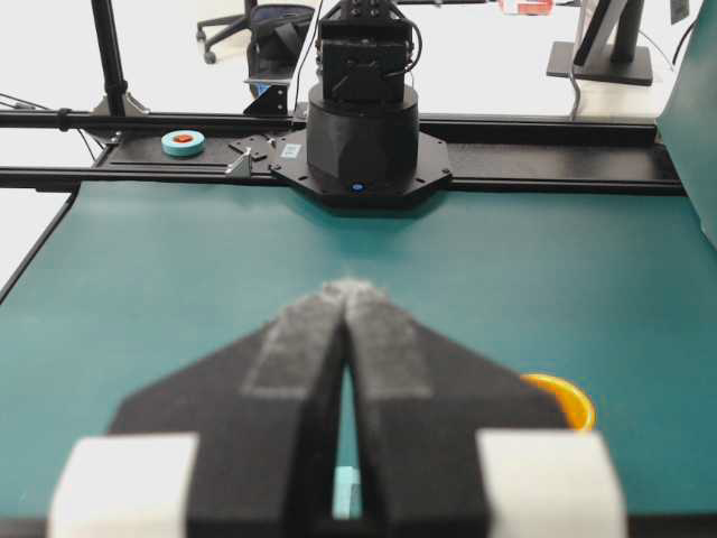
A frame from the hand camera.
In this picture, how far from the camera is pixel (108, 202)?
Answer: 82.3 cm
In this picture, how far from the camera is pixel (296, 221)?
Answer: 79.5 cm
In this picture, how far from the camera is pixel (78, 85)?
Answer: 116.3 cm
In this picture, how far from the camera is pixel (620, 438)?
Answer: 52.5 cm
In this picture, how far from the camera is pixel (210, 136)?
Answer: 98.9 cm
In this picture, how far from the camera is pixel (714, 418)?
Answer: 54.6 cm
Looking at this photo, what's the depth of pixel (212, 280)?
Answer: 68.9 cm
